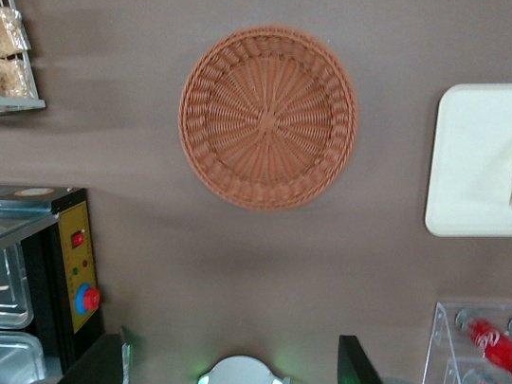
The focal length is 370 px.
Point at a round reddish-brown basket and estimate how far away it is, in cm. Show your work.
Pixel: (269, 116)
Endpoints: (268, 26), (268, 210)
Span in the image = 210 - 26 = 184 px
Real span: about 29.0 cm
Distance = focal length * real span / span in the image = 370 * 29.0 / 184 = 58.3 cm
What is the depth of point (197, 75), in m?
0.586
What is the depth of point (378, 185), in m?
0.675
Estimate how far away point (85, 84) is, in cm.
65.0
